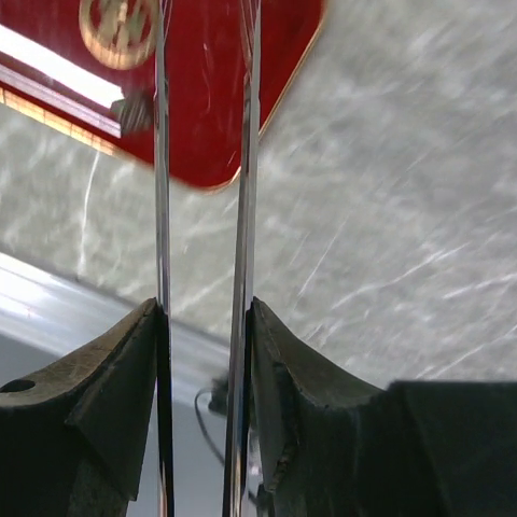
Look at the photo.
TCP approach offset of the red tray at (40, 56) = 21.6 cm
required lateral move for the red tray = left
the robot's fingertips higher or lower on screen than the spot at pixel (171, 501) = higher
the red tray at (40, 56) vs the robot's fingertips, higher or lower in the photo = higher
